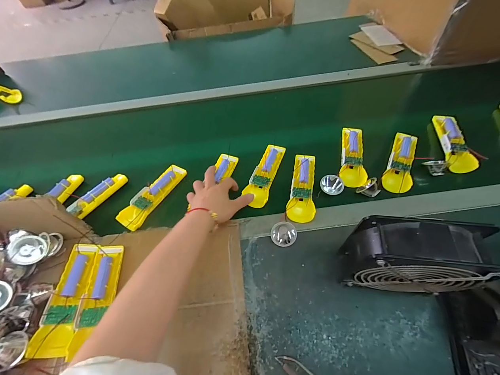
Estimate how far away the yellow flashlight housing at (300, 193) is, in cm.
47.7
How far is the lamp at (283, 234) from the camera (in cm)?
42.5
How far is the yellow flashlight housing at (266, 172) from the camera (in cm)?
50.7
